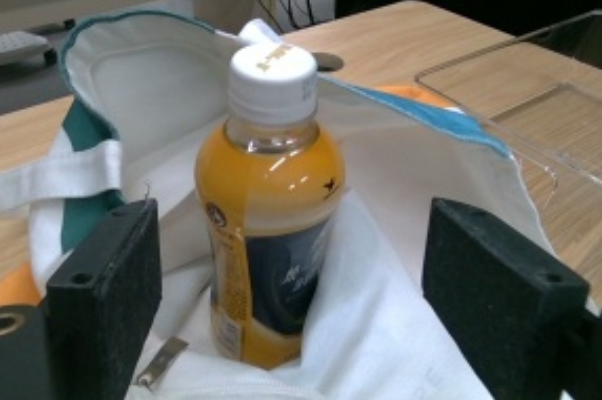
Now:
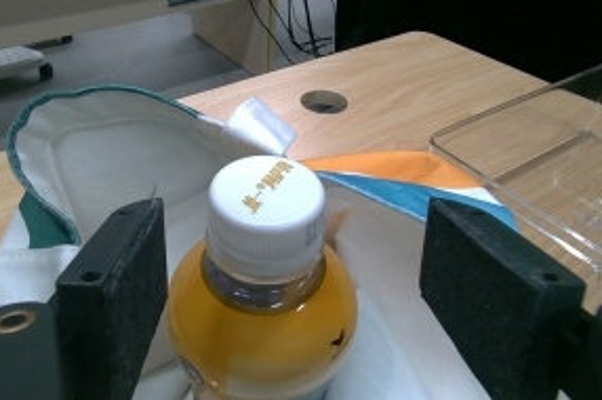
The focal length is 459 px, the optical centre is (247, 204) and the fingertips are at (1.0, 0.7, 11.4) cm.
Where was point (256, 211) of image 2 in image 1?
[266, 71]
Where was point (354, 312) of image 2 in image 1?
[343, 169]
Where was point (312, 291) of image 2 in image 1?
[309, 142]
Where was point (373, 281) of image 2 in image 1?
[365, 197]
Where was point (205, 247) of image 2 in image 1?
[225, 121]
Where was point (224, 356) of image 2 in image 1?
[241, 194]
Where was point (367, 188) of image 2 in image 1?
[360, 90]
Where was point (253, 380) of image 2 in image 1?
[264, 209]
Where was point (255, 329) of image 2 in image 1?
[265, 168]
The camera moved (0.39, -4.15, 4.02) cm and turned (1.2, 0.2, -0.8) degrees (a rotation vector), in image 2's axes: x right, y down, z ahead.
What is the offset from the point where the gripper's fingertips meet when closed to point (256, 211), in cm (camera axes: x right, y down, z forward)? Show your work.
In image 1: (266, 71)
Lens distortion: small
With the camera's turn undone = (266, 71) rotated by (-1.2, -0.2, 0.8) degrees = (266, 82)
Disparity in y = 82 - 211 = -129 px
Pixels from centre = 82 - 204 = -122 px
Depth = (focal length * move down - pixels from centre * move ahead) / disparity = (459 * (-4.15) - (-122) * 4.02) / (-129) = (-1904.85 - (-490.44)) / (-129) = -1414.41 / (-129) = 11.0 cm
Right of the camera = (x - centre x) * depth / focal length = (256 - 247) * 11.0 / 459 = 0.2 cm
Down from the camera = (y - centre y) * depth / focal length = (211 - 204) * 11.0 / 459 = 0.2 cm
Offset = (right, down, depth) - fingertips = (0.2, 0.2, 11.0) - (1.0, 0.7, 11.4) = (-0.8, -0.5, -0.4) cm
If I closed now, would that point be between the fingertips? yes
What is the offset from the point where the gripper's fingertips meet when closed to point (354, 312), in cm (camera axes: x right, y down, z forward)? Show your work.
In image 1: (343, 169)
Lens distortion: small
With the camera's turn undone = (343, 169) rotated by (-1.2, -0.2, 0.8) degrees = (342, 180)
Disparity in y = 180 - 312 = -132 px
Pixels from centre = 180 - 204 = -24 px
Depth = (focal length * move down - pixels from centre * move ahead) / disparity = (459 * (-4.15) - (-24) * 4.02) / (-132) = (-1904.85 - (-96.48)) / (-132) = -1808.37 / (-132) = 13.7 cm
Right of the camera = (x - centre x) * depth / focal length = (354 - 247) * 13.7 / 459 = 3.2 cm
Down from the camera = (y - centre y) * depth / focal length = (312 - 204) * 13.7 / 459 = 3.2 cm
Offset = (right, down, depth) - fingertips = (3.2, 3.2, 13.7) - (1.0, 0.7, 11.4) = (2.2, 2.5, 2.3) cm
If I closed now, would that point be between the fingertips? no
